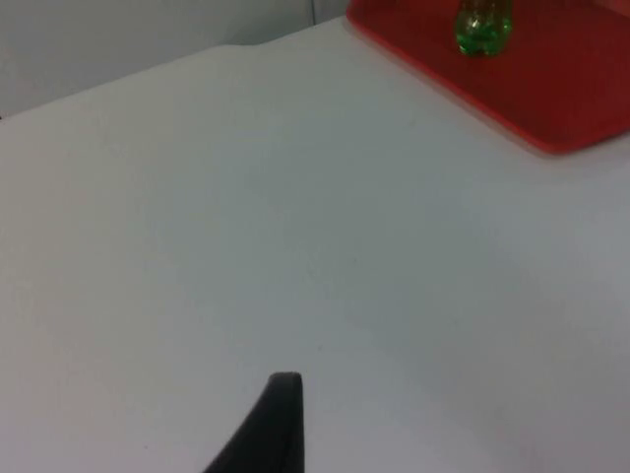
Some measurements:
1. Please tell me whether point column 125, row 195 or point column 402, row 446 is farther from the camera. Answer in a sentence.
The farther one is point column 125, row 195.
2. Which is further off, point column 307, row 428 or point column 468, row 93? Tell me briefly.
Point column 468, row 93, I'd say.
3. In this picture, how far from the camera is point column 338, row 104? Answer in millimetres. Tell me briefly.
Around 647 millimetres.
